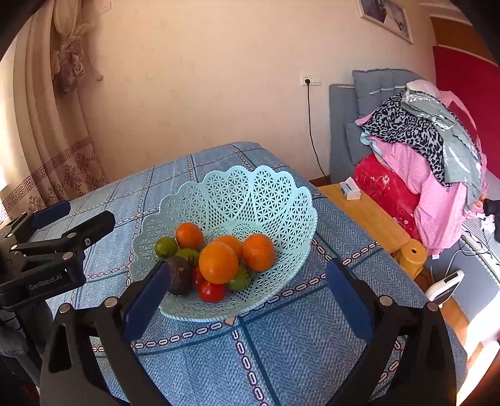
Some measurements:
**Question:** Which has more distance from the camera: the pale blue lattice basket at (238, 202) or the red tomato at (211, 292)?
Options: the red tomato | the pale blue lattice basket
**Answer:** the pale blue lattice basket

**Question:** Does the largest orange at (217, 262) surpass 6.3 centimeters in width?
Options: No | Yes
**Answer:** No

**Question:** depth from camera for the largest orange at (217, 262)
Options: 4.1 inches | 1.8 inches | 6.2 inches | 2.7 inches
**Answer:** 6.2 inches

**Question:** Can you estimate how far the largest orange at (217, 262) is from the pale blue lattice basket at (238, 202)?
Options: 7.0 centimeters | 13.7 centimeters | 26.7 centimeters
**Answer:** 13.7 centimeters

